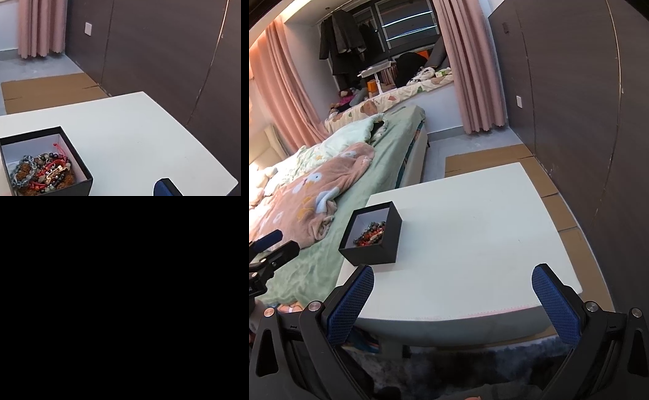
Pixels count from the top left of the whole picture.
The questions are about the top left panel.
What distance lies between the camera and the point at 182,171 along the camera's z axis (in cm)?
37.8

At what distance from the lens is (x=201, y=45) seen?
79.8 cm

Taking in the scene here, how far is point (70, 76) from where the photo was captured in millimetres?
1589

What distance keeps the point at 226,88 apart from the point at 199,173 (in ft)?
1.55

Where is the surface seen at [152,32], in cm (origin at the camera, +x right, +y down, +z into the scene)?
(17.2, -32.8, 101.9)

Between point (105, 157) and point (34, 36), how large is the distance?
1.52m

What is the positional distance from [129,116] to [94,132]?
11.1 cm

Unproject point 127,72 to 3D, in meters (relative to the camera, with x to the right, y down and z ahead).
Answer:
(0.043, -0.150, 1.237)

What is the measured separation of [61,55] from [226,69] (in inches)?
62.66

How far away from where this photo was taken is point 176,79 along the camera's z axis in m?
0.94

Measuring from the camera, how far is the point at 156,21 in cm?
98.2

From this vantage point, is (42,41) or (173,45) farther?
(42,41)

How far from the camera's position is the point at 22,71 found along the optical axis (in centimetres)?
152.9

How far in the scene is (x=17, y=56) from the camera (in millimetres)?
1716

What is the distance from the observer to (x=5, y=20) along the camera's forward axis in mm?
1496

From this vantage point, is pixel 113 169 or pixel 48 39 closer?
pixel 113 169

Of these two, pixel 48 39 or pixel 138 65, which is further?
pixel 48 39
